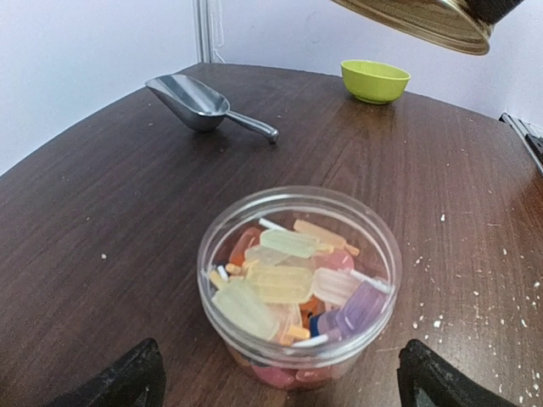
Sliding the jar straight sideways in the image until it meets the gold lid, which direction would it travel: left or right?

right

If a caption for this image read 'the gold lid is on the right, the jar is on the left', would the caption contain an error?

no

